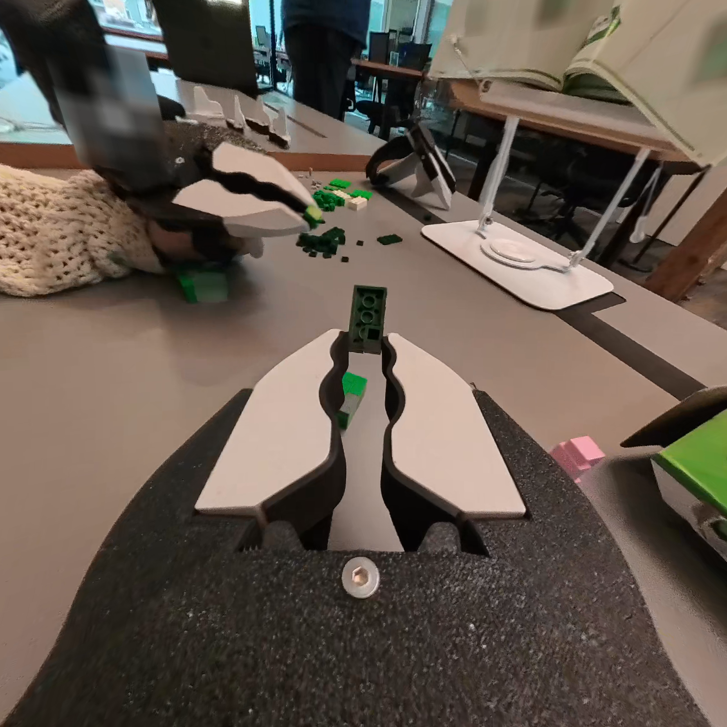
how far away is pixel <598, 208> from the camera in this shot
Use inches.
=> ~79.2 in
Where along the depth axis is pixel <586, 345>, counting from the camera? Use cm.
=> ~30.2 cm
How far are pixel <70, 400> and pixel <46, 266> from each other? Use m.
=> ~0.127 m
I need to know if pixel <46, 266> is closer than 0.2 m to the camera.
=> No
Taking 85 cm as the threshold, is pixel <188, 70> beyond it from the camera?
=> Yes
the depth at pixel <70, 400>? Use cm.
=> ~18.8 cm
